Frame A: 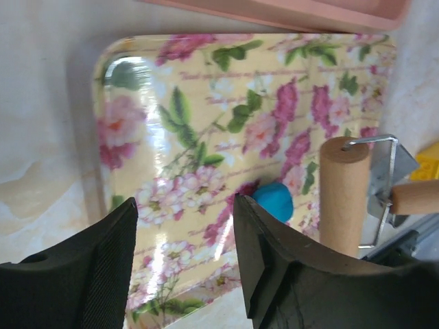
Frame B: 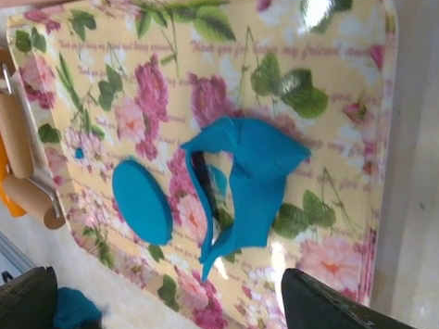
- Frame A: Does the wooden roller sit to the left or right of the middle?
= right
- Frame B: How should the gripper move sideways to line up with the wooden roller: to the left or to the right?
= left
